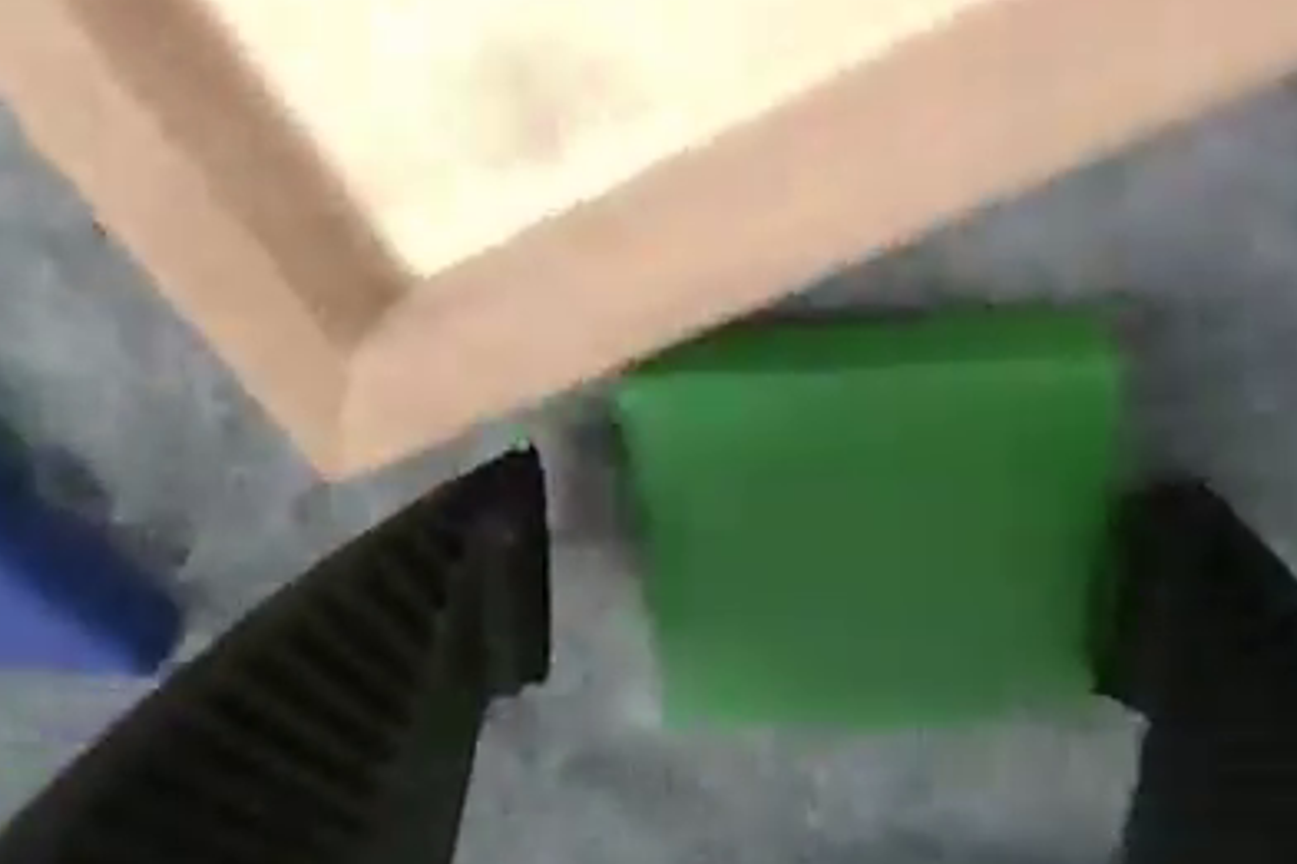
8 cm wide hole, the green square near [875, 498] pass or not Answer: Yes
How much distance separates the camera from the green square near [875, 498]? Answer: Approximately 4.6 in
